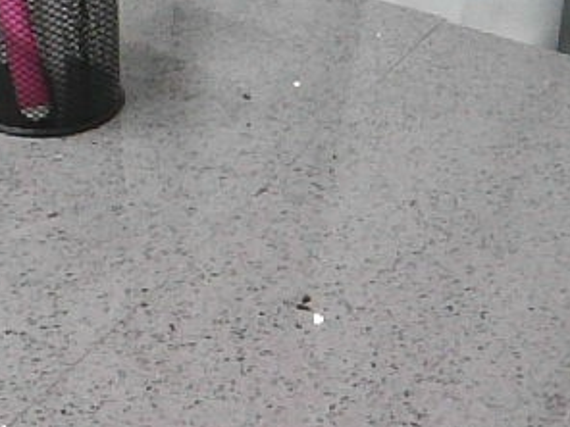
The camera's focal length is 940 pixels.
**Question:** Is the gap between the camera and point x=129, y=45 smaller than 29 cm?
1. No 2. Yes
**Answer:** 1

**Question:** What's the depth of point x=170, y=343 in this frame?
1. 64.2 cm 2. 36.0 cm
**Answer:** 2

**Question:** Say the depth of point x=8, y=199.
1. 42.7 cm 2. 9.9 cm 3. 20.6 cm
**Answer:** 1

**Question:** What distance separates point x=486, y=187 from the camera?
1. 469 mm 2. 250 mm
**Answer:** 1

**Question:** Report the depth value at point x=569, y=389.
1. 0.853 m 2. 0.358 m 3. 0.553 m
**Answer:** 2

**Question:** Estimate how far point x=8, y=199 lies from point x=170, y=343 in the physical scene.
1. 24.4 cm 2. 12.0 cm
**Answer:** 2

